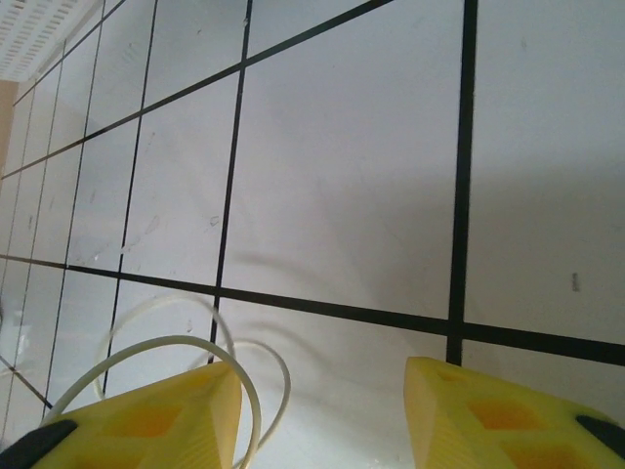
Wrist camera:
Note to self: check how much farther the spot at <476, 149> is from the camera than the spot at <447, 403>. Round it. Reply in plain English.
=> My estimate is 3 centimeters.
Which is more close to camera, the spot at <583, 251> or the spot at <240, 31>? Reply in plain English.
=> Going with the spot at <583, 251>.
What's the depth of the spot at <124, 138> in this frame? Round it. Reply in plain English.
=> It's about 25 centimeters away.
